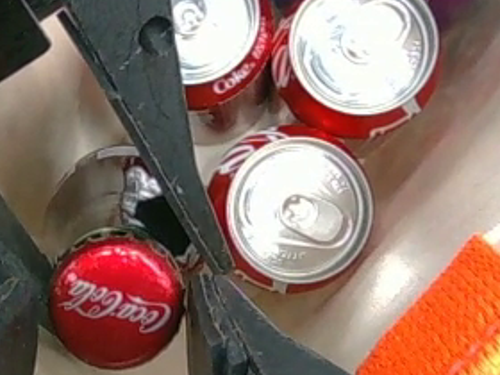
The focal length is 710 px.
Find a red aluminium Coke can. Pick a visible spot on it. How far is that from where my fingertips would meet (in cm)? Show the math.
Where the fingertips would meet: pixel (113, 287), depth ~ 14.9 cm
Red aluminium Coke can: pixel (358, 49), depth ~ 25.9 cm
Ahead = object depth - fingertip depth = 25.9 - 14.9 = 11.0 cm
Right of the fingertips ~ 8.4 cm
Down from the fingertips ~ -7.6 cm
Distance = sqrt(ahead**2 + right**2 + down**2) = sqrt(11.0**2 + 8.4**2 + (-7.6)**2) = 15.8 cm
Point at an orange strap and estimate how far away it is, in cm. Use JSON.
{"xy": [481, 327], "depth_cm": 12.7}
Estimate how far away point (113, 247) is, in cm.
14.3
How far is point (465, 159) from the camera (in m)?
0.236
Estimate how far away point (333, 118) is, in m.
0.263
